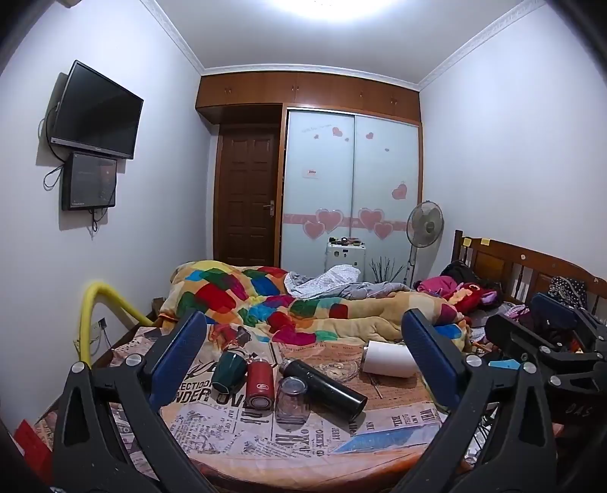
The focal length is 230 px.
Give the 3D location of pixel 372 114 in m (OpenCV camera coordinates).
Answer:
(0.735, -1.387, 2.141)

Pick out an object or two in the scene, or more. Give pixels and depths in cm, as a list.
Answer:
- white cylindrical cup [387, 358]: 47.7 cm

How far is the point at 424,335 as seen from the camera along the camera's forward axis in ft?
0.279

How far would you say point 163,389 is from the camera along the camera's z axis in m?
0.064

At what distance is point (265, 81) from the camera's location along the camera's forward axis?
2045mm

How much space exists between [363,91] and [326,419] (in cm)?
272.3

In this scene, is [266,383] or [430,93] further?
[430,93]

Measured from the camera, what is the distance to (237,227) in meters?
2.953

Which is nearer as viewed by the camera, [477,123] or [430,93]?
[477,123]

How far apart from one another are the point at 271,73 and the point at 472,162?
2172mm

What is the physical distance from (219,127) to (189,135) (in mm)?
724

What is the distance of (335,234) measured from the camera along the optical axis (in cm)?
239.4

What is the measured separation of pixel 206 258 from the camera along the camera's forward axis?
117.11 inches

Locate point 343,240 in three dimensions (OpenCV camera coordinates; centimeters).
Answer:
(37.7, -3.8, 220.5)

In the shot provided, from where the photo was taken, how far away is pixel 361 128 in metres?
2.202

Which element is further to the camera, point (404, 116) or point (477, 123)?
point (404, 116)

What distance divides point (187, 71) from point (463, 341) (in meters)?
2.962

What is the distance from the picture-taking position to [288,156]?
2259 mm
